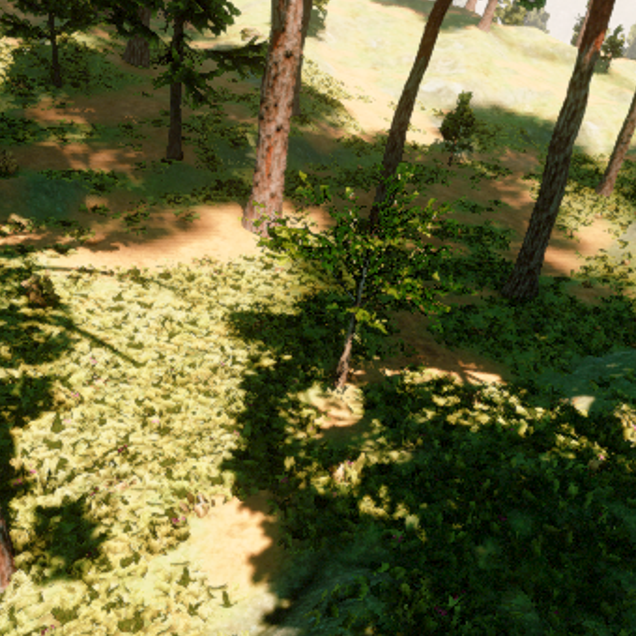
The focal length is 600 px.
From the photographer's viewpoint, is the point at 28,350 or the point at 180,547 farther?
the point at 28,350

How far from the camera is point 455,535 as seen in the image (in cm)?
968

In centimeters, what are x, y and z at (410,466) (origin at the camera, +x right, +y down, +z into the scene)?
(188, 294, 1155)

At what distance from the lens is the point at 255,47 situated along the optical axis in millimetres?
21308

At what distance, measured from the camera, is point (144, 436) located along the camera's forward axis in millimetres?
12354

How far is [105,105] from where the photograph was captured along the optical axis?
26.5 m

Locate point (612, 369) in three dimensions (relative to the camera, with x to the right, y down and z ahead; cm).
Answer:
(736, 128, 1382)

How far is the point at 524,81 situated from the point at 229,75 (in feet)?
69.8

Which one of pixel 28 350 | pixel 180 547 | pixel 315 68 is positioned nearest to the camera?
pixel 180 547

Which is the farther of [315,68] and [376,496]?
[315,68]

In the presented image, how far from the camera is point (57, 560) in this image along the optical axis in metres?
9.87

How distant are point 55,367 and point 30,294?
277 cm

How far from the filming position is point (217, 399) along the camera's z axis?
1354cm

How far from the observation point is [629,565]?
803 centimetres

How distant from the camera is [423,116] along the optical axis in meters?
35.6

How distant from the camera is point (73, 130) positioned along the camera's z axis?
954 inches

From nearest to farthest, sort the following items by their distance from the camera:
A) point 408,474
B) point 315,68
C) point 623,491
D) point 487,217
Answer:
point 623,491 < point 408,474 < point 487,217 < point 315,68

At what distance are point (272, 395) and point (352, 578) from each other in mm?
5670

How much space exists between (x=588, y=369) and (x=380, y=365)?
17.5ft

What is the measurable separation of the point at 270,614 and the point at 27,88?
2413 cm

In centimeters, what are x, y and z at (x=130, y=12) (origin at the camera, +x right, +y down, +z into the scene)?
(-578, -982, 2108)

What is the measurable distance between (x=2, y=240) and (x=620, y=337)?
1729 cm

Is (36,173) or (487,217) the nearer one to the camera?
(36,173)
